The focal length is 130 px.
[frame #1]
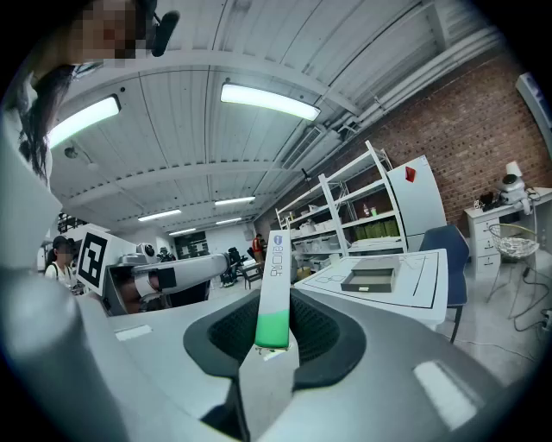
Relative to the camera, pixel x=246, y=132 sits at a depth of 1.83 metres.
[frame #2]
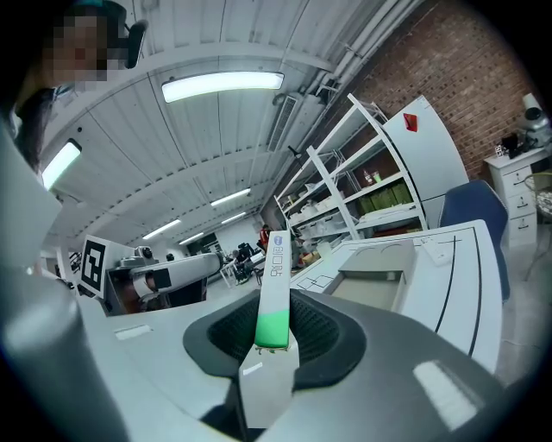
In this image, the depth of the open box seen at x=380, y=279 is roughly 0.33 metres.
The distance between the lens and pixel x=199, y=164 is 2.16 metres.
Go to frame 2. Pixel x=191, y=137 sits 1.56 metres from the camera.
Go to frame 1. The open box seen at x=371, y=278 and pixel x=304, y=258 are 2.55 metres apart.
